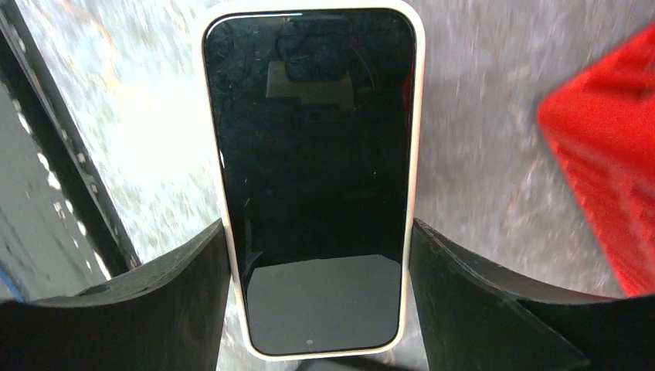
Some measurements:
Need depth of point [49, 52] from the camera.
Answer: Close to 16.0 cm.
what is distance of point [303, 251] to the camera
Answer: Its depth is about 13.3 cm.
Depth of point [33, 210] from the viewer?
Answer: It's about 19.3 cm away.
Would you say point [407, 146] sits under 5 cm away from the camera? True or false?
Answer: False
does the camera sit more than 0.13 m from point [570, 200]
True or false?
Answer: True
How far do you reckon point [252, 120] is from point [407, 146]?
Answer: Looks like 5.5 cm.
